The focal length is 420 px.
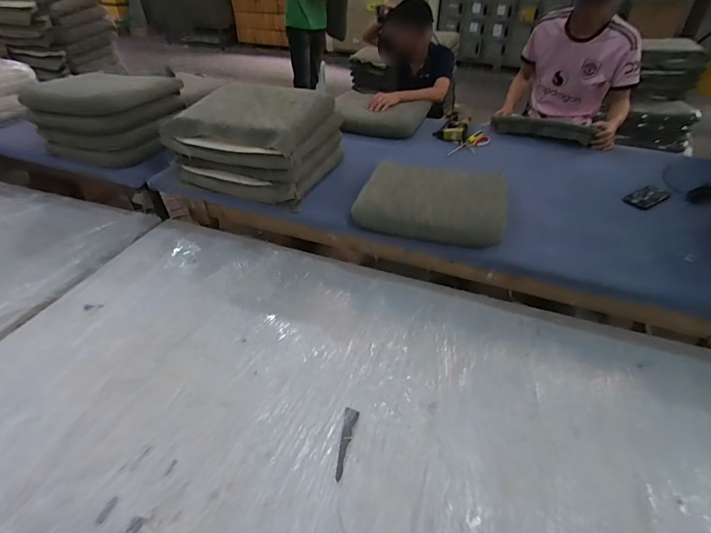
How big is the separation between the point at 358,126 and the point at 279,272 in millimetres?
846

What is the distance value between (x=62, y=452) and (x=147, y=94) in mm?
1125

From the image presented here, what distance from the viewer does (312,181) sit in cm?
140.2

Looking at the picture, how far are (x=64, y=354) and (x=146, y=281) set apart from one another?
11.70 inches

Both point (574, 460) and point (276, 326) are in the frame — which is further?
point (276, 326)

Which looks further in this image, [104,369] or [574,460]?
[104,369]

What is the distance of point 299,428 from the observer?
3.002 ft

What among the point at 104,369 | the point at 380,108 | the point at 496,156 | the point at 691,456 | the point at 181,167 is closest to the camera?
the point at 691,456

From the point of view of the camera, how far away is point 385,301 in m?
1.20

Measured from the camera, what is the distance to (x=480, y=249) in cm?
117.8

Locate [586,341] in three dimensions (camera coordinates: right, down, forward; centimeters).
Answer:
(61.2, 19.7, 111.3)

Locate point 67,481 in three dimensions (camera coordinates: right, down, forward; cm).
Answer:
(-56.7, 42.3, 82.8)

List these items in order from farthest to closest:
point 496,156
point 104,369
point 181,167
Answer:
point 496,156, point 181,167, point 104,369

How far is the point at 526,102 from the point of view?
2136 mm

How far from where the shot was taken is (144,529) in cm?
76.0

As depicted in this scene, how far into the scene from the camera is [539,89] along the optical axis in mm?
2031

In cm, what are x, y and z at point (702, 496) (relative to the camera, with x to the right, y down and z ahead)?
(64.6, 42.8, 78.3)

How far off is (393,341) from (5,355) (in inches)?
38.42

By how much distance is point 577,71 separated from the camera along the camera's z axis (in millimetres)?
1806

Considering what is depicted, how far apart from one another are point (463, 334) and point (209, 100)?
3.625ft

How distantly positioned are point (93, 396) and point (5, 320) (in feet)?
1.36

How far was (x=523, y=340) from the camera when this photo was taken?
3.593 feet

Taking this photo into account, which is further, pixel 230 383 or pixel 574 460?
pixel 230 383
